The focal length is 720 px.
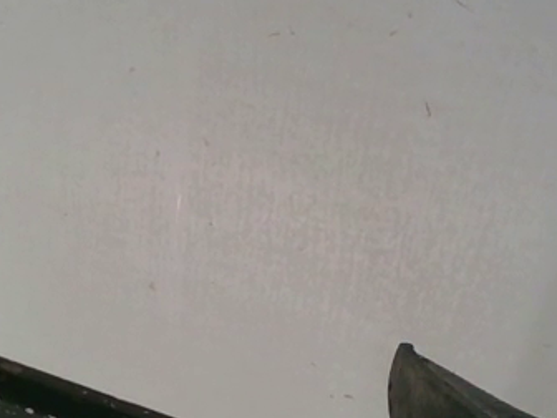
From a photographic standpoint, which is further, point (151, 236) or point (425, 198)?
point (151, 236)

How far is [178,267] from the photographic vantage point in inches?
14.58

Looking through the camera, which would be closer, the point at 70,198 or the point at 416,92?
the point at 416,92

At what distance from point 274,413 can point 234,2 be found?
216 millimetres

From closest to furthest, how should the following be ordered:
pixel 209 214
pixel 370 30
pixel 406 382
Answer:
1. pixel 406 382
2. pixel 370 30
3. pixel 209 214

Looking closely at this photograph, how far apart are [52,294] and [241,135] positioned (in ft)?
0.522

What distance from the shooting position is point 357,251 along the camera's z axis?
1.105 feet

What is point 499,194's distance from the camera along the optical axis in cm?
30.9

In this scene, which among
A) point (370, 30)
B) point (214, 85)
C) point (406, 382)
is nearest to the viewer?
point (406, 382)

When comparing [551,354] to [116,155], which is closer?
[551,354]

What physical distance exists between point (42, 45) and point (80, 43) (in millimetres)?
22

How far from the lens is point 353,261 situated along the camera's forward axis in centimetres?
34.0

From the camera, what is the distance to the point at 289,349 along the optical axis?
1.215 feet

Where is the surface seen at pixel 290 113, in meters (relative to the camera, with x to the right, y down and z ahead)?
(0.004, -0.041, 0.321)

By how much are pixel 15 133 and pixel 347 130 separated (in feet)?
0.571

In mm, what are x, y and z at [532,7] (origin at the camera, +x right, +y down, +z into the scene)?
(91, -72, 279)

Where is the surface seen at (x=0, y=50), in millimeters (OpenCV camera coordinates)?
(-139, -79, 351)

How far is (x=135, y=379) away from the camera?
411 mm

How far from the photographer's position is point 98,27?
1.087ft

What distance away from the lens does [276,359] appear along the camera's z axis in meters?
0.375

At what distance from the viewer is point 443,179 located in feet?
1.027

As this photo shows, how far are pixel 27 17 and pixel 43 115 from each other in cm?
4.8

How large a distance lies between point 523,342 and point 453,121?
0.107 metres
